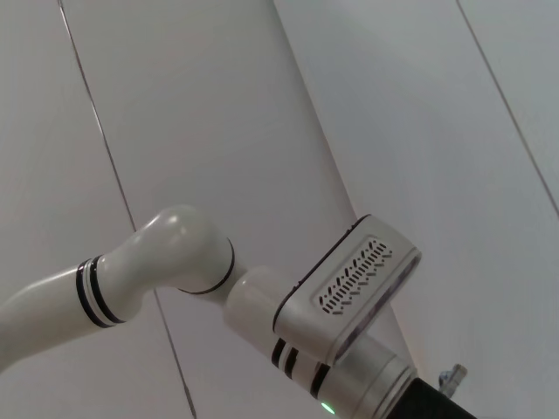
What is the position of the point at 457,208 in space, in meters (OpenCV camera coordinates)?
(0.228, -0.003, 0.707)

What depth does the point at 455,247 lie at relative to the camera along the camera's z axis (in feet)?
2.38

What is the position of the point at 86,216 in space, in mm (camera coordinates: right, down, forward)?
(-315, 8, 840)

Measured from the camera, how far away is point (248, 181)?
0.92m

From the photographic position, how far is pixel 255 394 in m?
0.86

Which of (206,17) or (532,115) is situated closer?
(532,115)

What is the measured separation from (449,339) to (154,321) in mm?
450

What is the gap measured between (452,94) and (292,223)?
365 millimetres

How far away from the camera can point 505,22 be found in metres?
0.59

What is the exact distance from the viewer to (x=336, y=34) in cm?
85.7

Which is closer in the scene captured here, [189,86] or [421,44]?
[421,44]

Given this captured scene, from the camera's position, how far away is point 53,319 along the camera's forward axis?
18.99 inches

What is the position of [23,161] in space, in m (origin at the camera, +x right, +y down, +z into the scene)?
(-0.409, -0.078, 0.832)

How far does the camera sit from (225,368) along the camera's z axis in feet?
2.81

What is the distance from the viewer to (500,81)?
611 millimetres

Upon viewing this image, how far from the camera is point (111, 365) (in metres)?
0.81

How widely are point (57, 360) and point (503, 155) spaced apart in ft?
2.22

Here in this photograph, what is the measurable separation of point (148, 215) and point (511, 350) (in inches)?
22.42

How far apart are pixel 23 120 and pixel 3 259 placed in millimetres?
224

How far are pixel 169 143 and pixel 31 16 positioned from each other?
310mm

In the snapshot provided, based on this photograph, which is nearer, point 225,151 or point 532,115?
point 532,115
